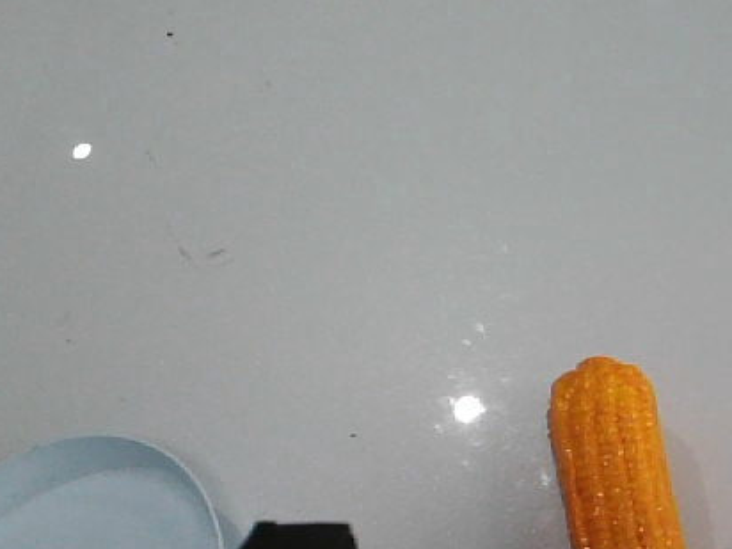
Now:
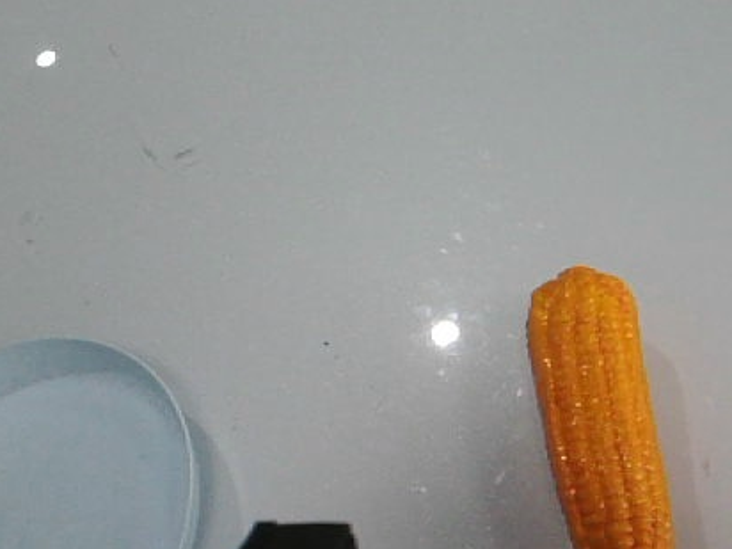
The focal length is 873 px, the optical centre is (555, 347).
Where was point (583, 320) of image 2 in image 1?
[603, 410]
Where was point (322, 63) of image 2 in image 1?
[349, 164]
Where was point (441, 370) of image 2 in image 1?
[465, 460]
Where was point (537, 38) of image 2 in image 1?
[554, 136]
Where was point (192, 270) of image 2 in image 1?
[224, 366]
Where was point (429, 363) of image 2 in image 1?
[453, 453]
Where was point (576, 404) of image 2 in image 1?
[598, 494]
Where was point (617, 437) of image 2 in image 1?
[639, 528]
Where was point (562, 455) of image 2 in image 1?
[585, 546]
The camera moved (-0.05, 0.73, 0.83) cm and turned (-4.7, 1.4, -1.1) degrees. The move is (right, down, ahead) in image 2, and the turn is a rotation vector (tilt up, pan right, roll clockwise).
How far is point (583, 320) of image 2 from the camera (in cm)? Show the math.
Match in image 1: (603, 410)
Lens distortion: small
Corrected for the turn = (603, 410) rotated by (4.7, -1.4, 1.1) degrees = (581, 339)
Parallax in y = 339 - 320 = 19 px
Pixels from centre = 339 - 347 = -8 px
Depth = (focal length * move down - pixels from centre * move ahead) / parallax = (873 * 0.73 - (-8) * 0.83) / 19 = (637.29 - (-6.64)) / 19 = 643.93 / 19 = 33.9 cm
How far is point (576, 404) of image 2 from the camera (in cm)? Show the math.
Match in image 1: (598, 494)
Lens distortion: small
Corrected for the turn = (598, 494) rotated by (4.7, -1.4, 1.1) degrees = (574, 422)
Parallax in y = 422 - 404 = 18 px
Pixels from centre = 422 - 347 = 75 px
Depth = (focal length * move down - pixels from centre * move ahead) / parallax = (873 * 0.73 - 75 * 0.83) / 18 = (637.29 - 62.25) / 18 = 575.04 / 18 = 31.9 cm
